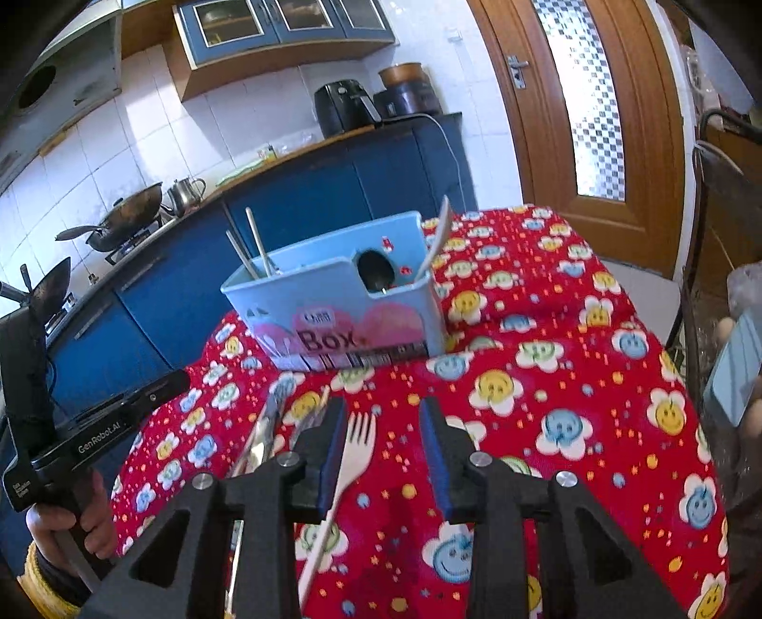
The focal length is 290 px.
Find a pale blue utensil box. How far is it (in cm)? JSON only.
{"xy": [313, 316], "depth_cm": 23.7}
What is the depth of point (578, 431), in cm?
14.9
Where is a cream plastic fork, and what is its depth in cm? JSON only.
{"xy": [361, 428], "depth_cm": 21.3}
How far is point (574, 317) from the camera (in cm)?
24.2
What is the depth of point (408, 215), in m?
0.227
